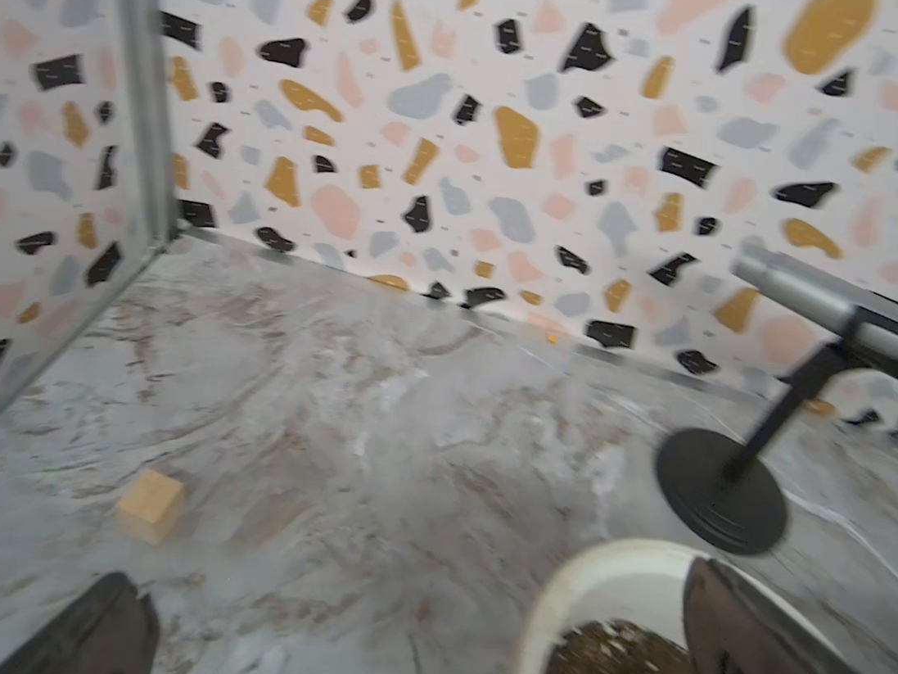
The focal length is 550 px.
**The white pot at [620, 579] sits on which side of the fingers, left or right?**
The answer is right.

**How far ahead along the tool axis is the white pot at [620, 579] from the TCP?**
About 4.3 in, forward only.

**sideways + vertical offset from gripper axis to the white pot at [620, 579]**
The gripper should go 3.8 in right and 5.7 in down.

